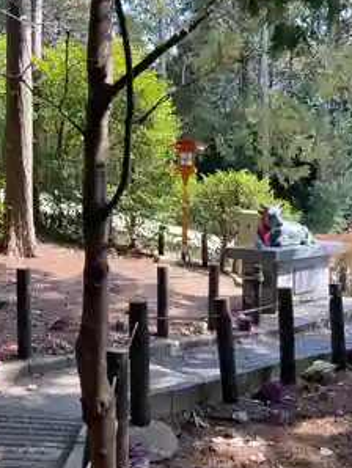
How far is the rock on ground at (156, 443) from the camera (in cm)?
439.3
